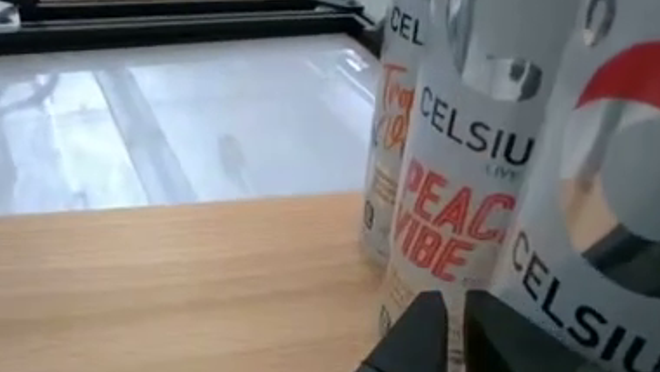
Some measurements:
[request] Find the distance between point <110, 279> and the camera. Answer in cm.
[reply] 21.9 cm
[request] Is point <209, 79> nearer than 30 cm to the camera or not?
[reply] No
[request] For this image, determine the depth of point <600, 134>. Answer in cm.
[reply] 8.0 cm
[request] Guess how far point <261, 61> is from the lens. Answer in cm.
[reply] 49.5 cm
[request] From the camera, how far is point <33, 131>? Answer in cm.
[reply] 38.0 cm
